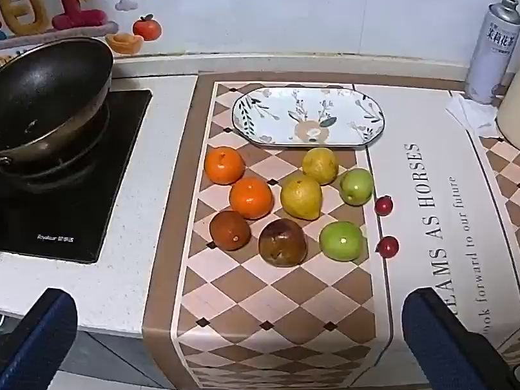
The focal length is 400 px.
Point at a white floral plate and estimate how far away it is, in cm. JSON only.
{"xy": [276, 117], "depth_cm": 73.4}
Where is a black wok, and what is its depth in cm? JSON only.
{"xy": [33, 105], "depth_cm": 71.0}
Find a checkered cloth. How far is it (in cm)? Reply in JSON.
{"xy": [259, 326], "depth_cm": 49.0}
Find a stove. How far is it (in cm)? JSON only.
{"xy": [44, 209], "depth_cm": 62.7}
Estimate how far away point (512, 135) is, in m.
0.657
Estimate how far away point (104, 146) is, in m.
0.716
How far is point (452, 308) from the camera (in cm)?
47.7
